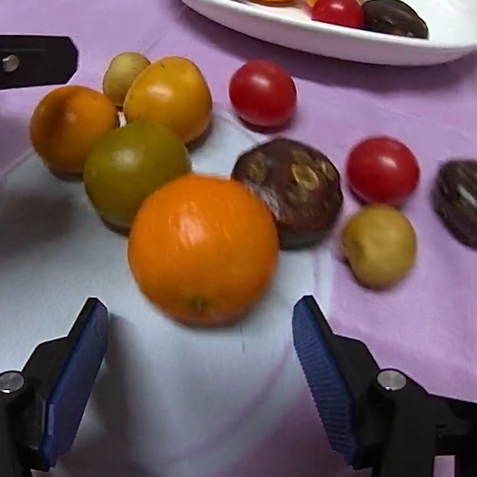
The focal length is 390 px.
Because of the small yellow fruit at pixel (125, 68), which side of the frame is the risky lane, left or right? -> left
A tight bounding box around the small orange fruit at pixel (202, 245) must grow to also include the red fruit at pixel (382, 168). Which side edge has to be pushed outward, the left or right one? -> right
If a gripper meant to grasp the rightmost of the small yellow fruit at pixel (125, 68) or the red fruit at pixel (382, 168) in the image slipped onto the other one, which did it end up grasping? -> the small yellow fruit
Taking max over x of the image's centre point and the plate at pixel (460, 16), which would be picked, the object or the centre? -> the object
Does the small yellow fruit at pixel (125, 68) miss out on being the more distant of it and the small orange fruit at pixel (202, 245) from the lens? -> no
